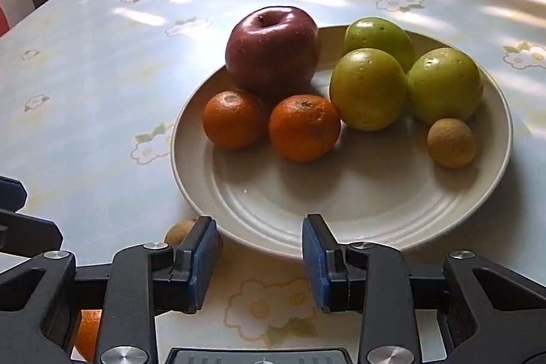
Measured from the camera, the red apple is 27.1 centimeters away.
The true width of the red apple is 5.8 centimeters.
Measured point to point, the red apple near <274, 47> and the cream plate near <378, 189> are 10.4 centimeters apart.
